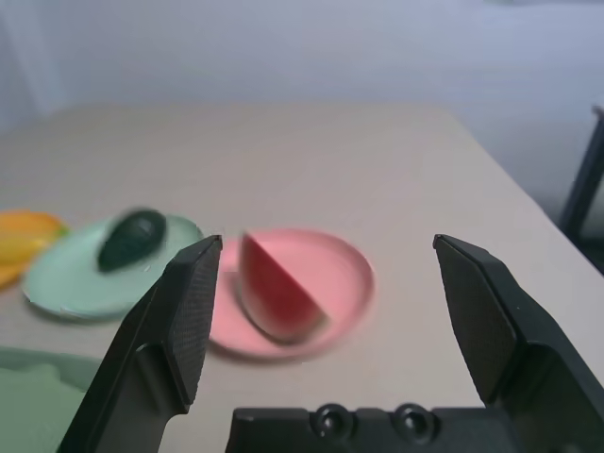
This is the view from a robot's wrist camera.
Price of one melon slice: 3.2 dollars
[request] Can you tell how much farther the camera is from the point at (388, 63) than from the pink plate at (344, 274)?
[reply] about 51.6 centimetres
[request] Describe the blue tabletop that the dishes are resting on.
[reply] The tabletop isn't blue; it is a plain, pale beige or greyish surface.
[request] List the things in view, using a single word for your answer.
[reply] Plates
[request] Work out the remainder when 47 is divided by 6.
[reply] The remainder is 5, since 6 times 7 is 42.
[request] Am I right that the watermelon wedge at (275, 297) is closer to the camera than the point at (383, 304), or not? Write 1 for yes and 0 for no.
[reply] 1
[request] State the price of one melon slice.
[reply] One melon slice costs 3.2 dollars.
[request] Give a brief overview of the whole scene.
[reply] A gripper with two black fingers is held over a pale table with a pink plate holding a red wedge that looks like watermelon. To the left are a mint green plate with a dark green oval object, a yellow-orange item and part of another green object. A plain light wall is in the background, and the view is somewhat blurry.
